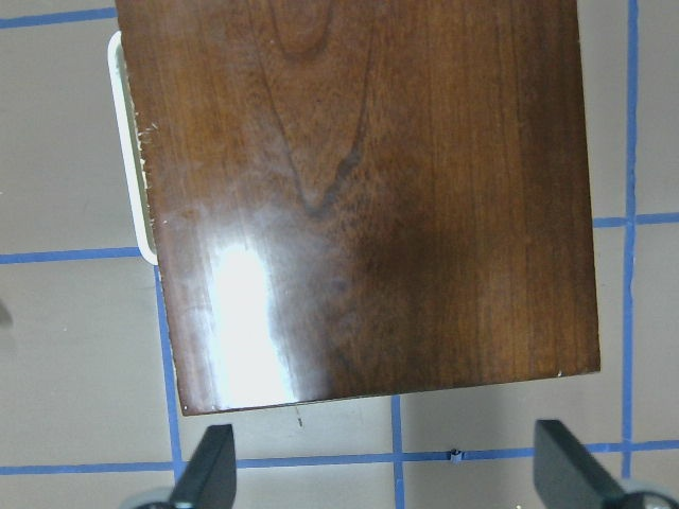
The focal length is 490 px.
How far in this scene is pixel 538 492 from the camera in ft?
0.47

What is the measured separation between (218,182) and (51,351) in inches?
14.60

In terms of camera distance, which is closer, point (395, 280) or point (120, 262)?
point (395, 280)

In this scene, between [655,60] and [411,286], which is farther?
[655,60]

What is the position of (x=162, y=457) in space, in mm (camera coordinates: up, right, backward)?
(-221, -197, -540)

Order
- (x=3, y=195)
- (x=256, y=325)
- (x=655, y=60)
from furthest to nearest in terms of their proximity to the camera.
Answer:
(x=3, y=195) → (x=655, y=60) → (x=256, y=325)

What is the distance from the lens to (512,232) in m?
0.28

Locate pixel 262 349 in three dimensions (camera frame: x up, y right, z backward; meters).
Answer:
(-0.057, -0.049, -0.300)

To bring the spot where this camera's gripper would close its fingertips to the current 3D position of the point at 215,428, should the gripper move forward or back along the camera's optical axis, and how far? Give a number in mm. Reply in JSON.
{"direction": "back", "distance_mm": 19}

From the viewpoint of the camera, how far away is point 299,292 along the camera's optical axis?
0.29 meters

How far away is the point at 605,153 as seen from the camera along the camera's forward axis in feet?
1.60

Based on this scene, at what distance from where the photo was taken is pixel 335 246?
0.29 meters

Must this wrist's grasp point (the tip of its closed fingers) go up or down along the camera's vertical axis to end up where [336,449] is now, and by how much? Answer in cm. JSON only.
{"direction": "down", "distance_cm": 15.0}

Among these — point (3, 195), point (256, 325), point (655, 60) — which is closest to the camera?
point (256, 325)

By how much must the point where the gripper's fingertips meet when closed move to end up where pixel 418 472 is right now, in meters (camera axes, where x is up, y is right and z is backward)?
(-0.175, 0.069, -0.369)

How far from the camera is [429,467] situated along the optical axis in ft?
1.73

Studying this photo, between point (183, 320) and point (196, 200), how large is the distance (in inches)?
2.89

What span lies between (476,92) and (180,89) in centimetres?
16.9

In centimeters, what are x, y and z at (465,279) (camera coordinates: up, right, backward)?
(-1.3, 7.2, -28.9)

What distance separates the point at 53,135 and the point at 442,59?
0.42m

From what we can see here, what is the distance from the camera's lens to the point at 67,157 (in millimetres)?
505

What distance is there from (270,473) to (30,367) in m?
0.28

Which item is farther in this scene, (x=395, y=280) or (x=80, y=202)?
(x=80, y=202)

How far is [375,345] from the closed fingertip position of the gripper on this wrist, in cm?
13.6

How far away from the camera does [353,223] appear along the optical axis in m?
0.29

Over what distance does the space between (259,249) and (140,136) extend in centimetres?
9.6

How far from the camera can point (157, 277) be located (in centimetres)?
51.6
